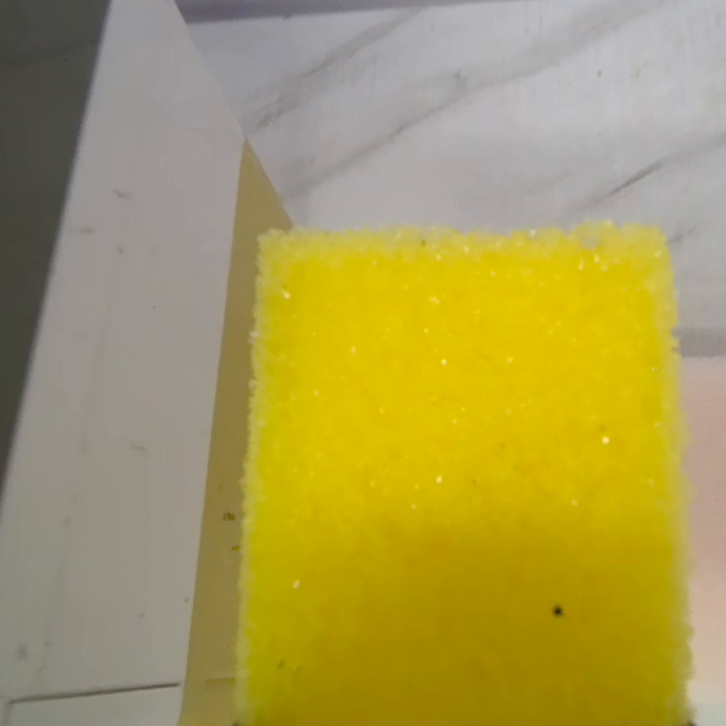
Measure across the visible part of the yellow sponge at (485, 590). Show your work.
Real size ~ 6.4 cm
Opposite edges: (242, 590), (685, 590)
Apparent size = 685 - 242 = 443 px
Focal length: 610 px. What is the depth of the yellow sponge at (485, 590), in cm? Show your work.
Distance from the camera = focal length * real size / apparent size = 610 * 6.4 / 443 = 8.8 cm
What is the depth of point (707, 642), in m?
0.200
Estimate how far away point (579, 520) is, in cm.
8.8
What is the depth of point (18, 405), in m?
0.106
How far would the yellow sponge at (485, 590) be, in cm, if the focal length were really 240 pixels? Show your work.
Distance from the camera = focal length * real size / apparent size = 240 * 6.4 / 443 = 3.5 cm
